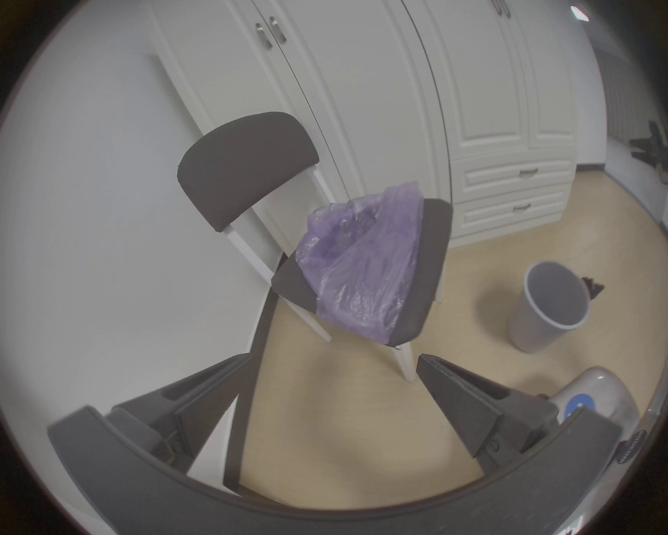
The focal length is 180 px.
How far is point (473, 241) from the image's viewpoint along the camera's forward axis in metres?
0.764

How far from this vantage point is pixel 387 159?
55.5cm

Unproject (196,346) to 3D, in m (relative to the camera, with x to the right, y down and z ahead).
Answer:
(-0.518, 0.293, 0.546)

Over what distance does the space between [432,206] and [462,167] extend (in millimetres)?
354

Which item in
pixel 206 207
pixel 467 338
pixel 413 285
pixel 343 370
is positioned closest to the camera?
pixel 413 285

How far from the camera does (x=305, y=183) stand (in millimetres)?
636

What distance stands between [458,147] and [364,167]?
35.5 centimetres

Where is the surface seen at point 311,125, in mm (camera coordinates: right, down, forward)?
(-71, -464, 490)

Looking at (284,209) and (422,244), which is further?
(284,209)

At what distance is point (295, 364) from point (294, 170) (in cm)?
75.2

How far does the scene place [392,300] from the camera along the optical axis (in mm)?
211

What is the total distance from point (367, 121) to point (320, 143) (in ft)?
0.569

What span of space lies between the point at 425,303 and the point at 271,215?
704 millimetres

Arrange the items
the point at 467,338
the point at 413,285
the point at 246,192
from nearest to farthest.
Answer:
the point at 413,285 < the point at 246,192 < the point at 467,338

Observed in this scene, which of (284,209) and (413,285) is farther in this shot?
(284,209)

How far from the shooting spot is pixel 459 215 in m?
0.671

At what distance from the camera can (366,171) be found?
594mm

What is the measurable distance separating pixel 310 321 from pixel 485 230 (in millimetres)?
913

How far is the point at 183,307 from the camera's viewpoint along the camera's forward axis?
0.539 m

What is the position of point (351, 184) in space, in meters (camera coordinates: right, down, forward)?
(0.065, -0.313, 0.632)

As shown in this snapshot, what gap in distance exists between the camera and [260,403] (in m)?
0.648

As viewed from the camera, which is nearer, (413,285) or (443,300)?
(413,285)

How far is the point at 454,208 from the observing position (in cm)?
65.3
